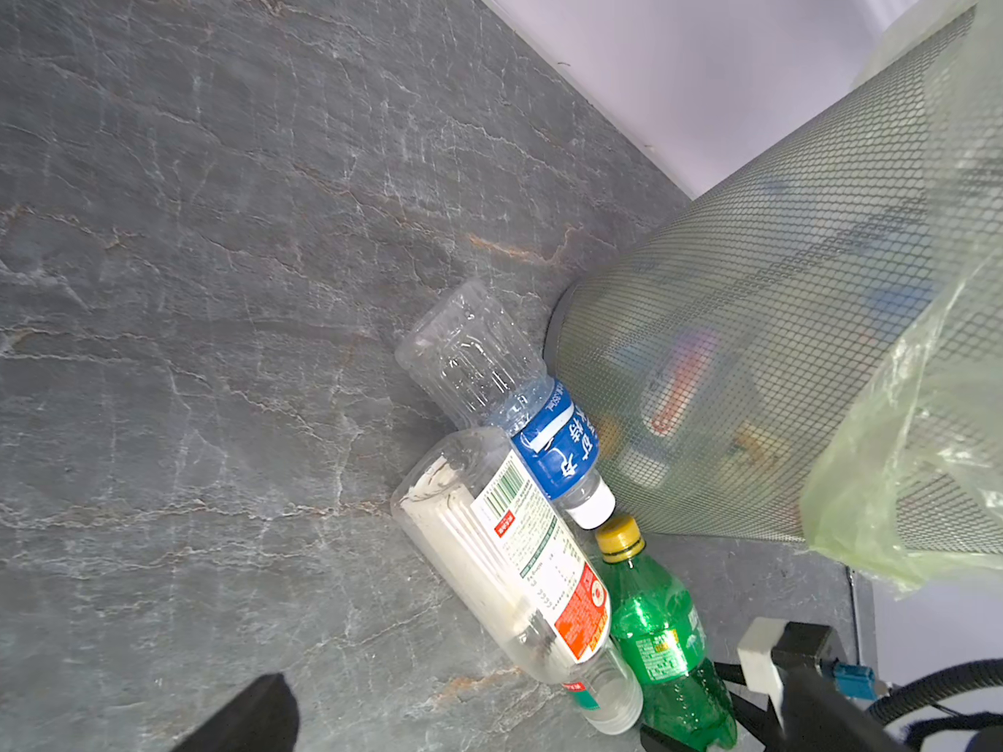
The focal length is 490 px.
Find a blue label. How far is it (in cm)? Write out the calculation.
Pixel: (555, 441)
Endpoints: (536, 415), (581, 478)
Size in pixels = √((581 − 536)² + (478 − 415)²) = 77 px
Real size ≈ 4.5 cm
Depth = focal length × real size ÷ size in pixels = 490 × 4.5 ÷ 77 = 28.6 cm
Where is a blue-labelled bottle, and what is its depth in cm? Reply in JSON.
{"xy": [468, 356], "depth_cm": 25.8}
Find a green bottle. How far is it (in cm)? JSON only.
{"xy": [658, 633], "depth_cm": 29.9}
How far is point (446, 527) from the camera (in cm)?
22.6
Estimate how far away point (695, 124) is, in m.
0.50
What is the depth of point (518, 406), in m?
0.27
